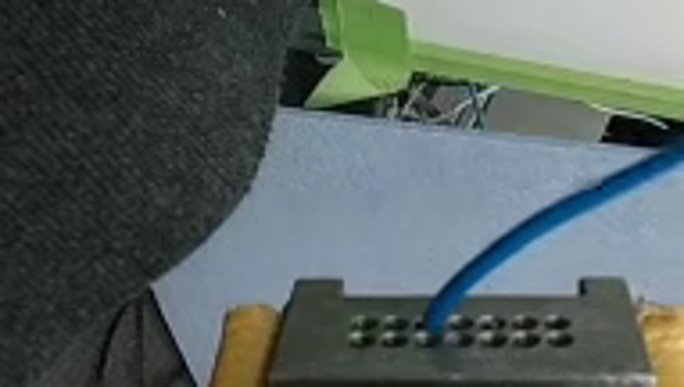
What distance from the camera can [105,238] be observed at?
469mm

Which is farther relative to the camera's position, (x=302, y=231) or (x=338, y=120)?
(x=302, y=231)

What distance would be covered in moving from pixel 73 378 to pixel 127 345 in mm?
60

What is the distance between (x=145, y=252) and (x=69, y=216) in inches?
1.46

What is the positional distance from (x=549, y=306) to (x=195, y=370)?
2.820 feet

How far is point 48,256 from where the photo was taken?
0.463 metres

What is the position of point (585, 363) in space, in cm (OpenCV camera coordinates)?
(2.5, 1.7, 10.8)

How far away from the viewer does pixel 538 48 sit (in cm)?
61.6

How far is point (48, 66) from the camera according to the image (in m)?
0.438

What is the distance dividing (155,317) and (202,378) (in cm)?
8.4

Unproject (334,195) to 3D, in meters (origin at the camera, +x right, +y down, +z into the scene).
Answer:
(-0.005, 0.001, 0.716)

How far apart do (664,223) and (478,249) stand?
0.416ft

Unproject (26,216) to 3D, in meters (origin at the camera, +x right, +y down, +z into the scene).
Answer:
(-0.127, 0.009, 0.452)

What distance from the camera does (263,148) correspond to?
0.516 meters

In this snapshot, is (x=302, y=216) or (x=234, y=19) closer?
(x=234, y=19)

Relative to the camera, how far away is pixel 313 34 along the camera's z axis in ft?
2.319

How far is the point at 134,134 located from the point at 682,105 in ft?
1.019

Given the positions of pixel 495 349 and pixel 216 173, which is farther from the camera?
pixel 216 173

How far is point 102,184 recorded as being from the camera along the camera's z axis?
46.0 cm

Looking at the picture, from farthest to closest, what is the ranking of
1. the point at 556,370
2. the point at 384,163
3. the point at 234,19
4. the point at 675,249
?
the point at 384,163
the point at 675,249
the point at 234,19
the point at 556,370

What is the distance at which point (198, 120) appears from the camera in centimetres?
48.2

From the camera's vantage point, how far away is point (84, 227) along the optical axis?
464 mm

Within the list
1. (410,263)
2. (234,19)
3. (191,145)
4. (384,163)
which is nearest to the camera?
(191,145)
